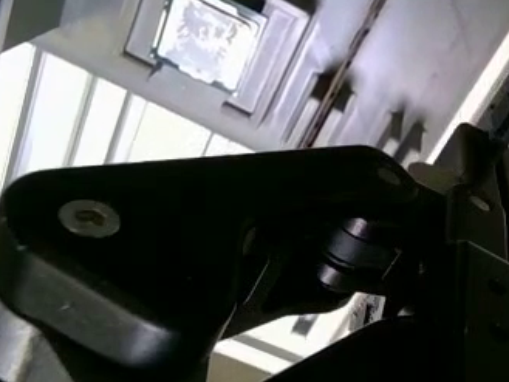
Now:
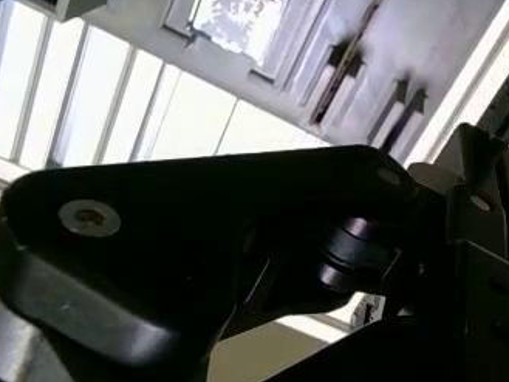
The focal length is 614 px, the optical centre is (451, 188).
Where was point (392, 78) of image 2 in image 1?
[385, 109]
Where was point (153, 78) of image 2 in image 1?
[117, 109]
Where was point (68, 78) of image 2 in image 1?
[20, 109]
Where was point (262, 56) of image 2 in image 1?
[237, 87]
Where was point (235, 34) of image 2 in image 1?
[206, 63]
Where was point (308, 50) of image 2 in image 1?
[290, 79]
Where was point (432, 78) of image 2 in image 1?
[431, 109]
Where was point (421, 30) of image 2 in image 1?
[419, 56]
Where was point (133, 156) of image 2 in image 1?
hidden
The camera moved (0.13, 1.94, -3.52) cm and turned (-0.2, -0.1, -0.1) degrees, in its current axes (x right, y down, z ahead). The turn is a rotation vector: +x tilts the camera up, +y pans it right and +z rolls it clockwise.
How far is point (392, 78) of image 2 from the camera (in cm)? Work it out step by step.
Match in image 1: (385, 109)
Lens distortion: small
Corrected for the turn = (385, 109) rotated by (0.2, 0.1, 0.1) degrees = (386, 107)
Disparity in y = 107 - 78 = 29 px
Pixels from centre = 107 - 188 = -81 px
Depth = (focal length · move down - pixels from centre · move ahead) / disparity = (614 · 1.94 - (-81) · (-3.52)) / 29 = (1191.16 - 285.12) / 29 = 906.04 / 29 = 31.2 cm
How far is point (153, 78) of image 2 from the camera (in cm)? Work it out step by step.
Match in image 1: (117, 109)
Lens distortion: small
Corrected for the turn = (117, 109) rotated by (0.2, 0.1, 0.1) degrees = (118, 106)
Disparity in x = 118 - 153 = -35 px
Pixels from centre = 118 - 451 = -333 px
Depth = (focal length · move right - pixels from centre · move ahead) / disparity = (614 · 0.13 - (-333) · (-3.52)) / (-35) = (79.82 - 1172.16) / (-35) = -1092.34 / (-35) = 31.2 cm
